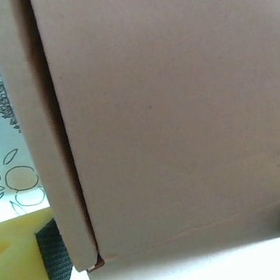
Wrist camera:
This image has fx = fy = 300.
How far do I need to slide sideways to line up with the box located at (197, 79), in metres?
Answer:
Right 0.003 m
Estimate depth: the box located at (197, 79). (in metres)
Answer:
About 0.067 m
